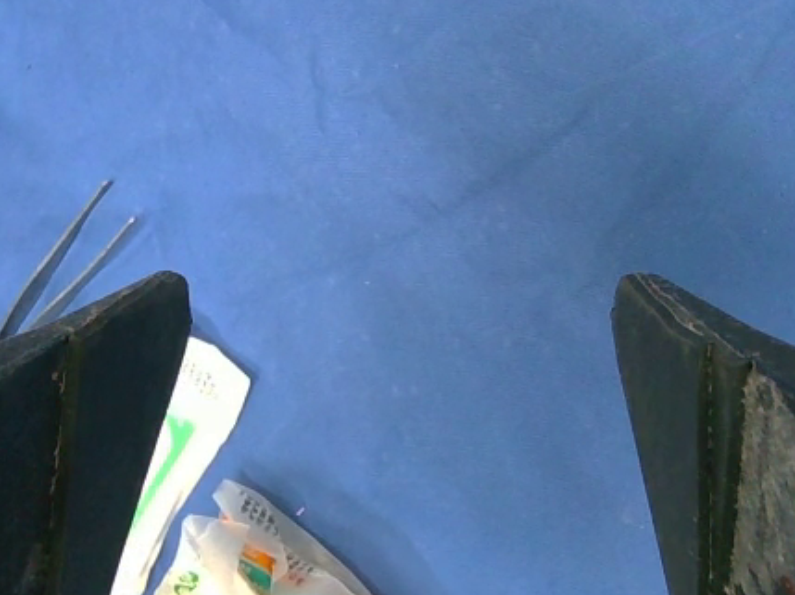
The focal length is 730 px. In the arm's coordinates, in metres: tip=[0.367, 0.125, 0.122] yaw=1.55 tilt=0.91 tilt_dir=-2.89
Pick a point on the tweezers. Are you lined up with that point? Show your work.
Tweezers: at (43, 275)
Where the gripper would land if it went straight down: (502, 251)
Error right in the image ≈ -0.194 m
Error up in the image ≈ -0.016 m
Image right, in the arm's axes = (cos(yaw), sin(yaw)) = (cos(1.55), sin(1.55)) = (0.021, 1.000)
Image up, in the arm's axes = (-sin(yaw), cos(yaw)) = (-1.000, 0.021)
Move = error right * image right + error up * image up = -0.194 * (0.021, 1.000) + (-0.016) * (-1.000, 0.021) = (0.012, -0.194) m
Goal = tip + move = (0.367, 0.125) + (0.012, -0.194) = (0.379, -0.069) m
Length of the move = sqrt(0.012^2 + (-0.194)^2) = 0.194 m
Lined up (within 0.02 m)? 0.194 >= 0.02, so no
